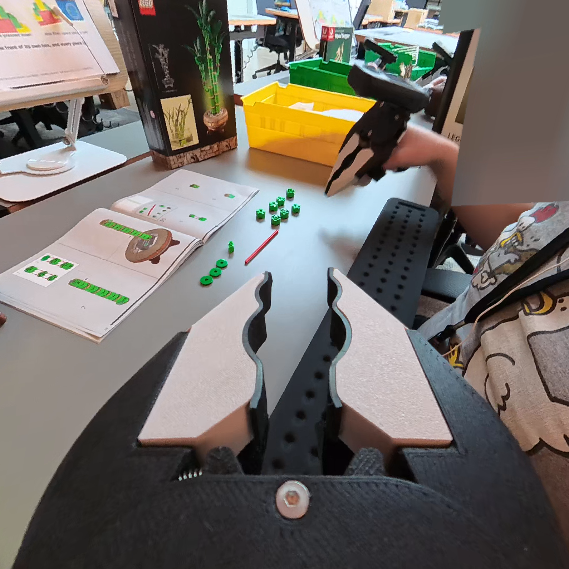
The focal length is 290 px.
[request] If I'm looking through this camera, how far away is the spot at [447, 301], in cm? A rough figure will do. Tell me briefly.
[reply] The spot at [447, 301] appears at a camera distance of 54 cm.
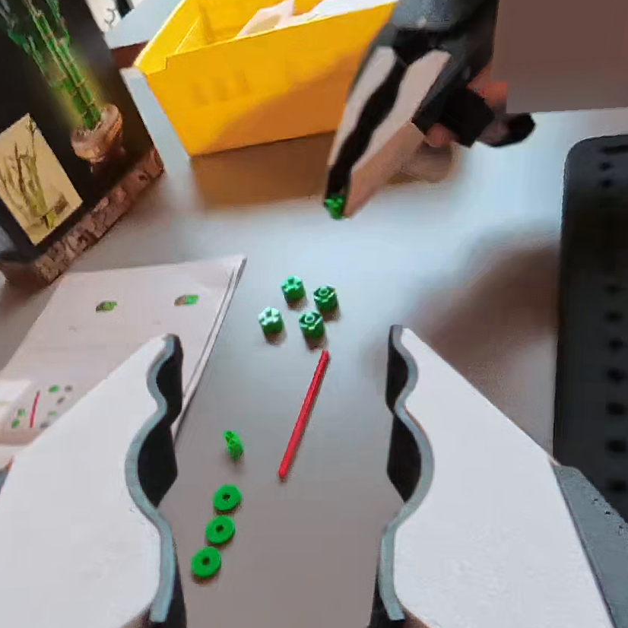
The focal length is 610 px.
[request] If I'm looking through this camera, how far away is the spot at [250, 330], in cm? A rough figure will do. Tell me briefly.
[reply] The spot at [250, 330] appears at a camera distance of 43 cm.
